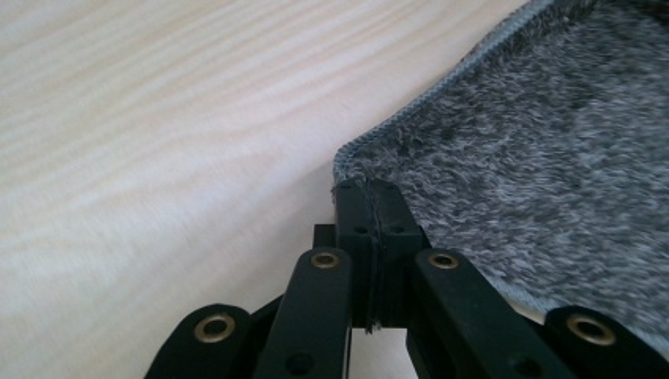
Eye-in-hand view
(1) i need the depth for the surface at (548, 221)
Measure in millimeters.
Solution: 121
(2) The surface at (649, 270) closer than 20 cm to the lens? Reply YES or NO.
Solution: YES.
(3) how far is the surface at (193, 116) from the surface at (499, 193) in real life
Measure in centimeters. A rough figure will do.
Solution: 12
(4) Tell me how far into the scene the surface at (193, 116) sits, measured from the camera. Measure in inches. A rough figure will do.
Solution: 6
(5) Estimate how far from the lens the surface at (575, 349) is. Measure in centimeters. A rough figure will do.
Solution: 5
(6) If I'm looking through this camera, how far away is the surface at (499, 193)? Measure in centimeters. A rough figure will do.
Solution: 12
